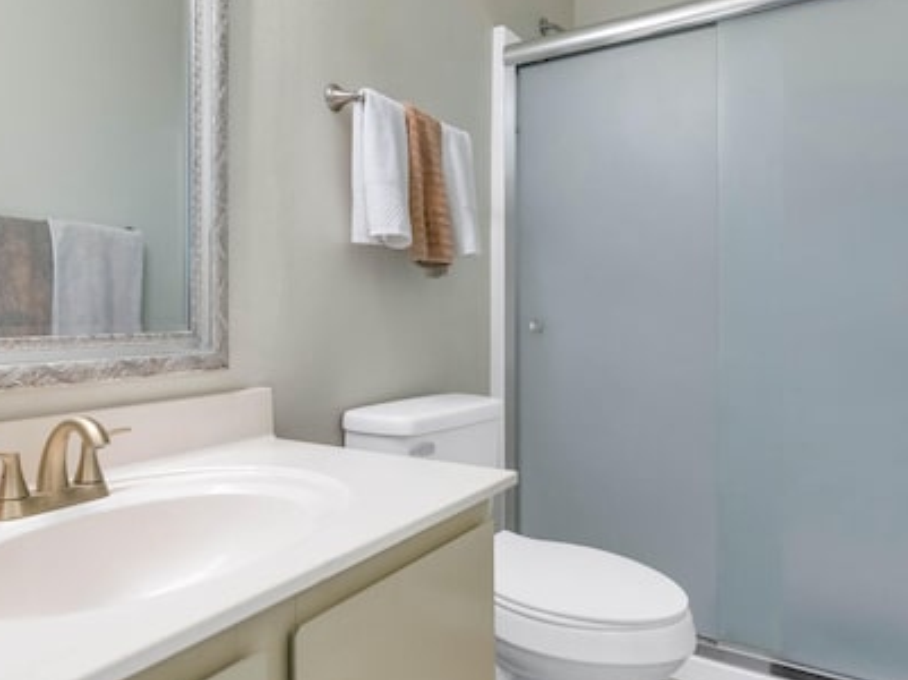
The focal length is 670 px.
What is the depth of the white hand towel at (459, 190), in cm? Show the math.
Edges: (454, 126), (464, 256)
Physical size ≈ 33.0 cm
Size in the image = √((464 − 454)² + (256 − 126)²) = 130 px
Distance from the camera = focal length × physical size / size in the image = 670 × 33.0 / 130 = 170.1 cm
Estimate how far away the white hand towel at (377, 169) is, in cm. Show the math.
Edges: (380, 93), (380, 246)
Physical size ≈ 32.5 cm
Size in the image = 246 − 93 = 153 px
Distance from the camera = focal length × physical size / size in the image = 670 × 32.5 / 153 = 142.3 cm
